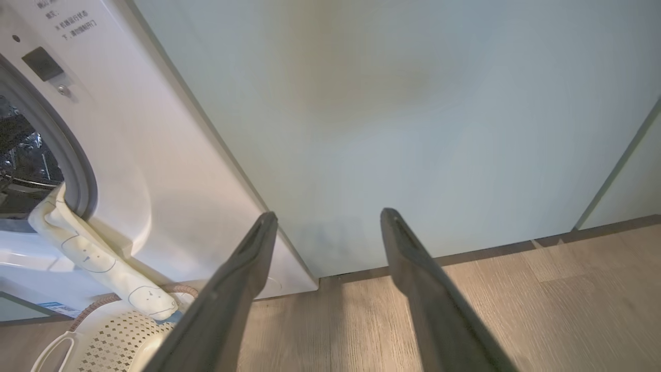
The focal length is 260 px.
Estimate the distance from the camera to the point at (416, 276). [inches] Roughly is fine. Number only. 3
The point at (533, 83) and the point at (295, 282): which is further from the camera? point at (295, 282)
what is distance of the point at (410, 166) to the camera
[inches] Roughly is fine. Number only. 10
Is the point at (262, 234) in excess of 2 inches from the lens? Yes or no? yes
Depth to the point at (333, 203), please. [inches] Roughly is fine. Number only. 12
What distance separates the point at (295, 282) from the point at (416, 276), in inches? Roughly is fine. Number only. 16
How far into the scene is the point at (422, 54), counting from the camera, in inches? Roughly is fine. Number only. 7
